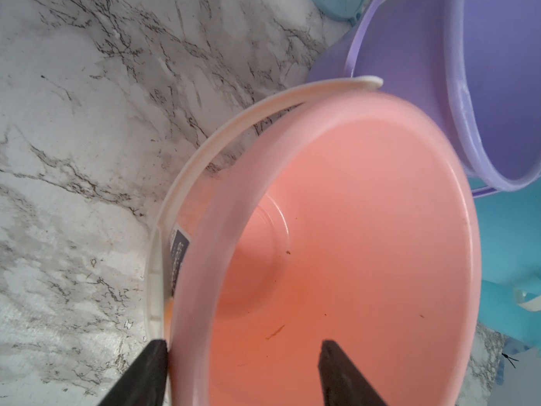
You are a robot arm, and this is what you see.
For the fingers to point straight at the bucket at (x=461, y=41), how much horizontal and vertical travel is needed?

13.9 cm right and 10.1 cm up to line up with the bucket at (x=461, y=41).

In gripper-forward terms, how far away is the bucket at (x=461, y=41) from the tips?

That'd be 12.7 cm.

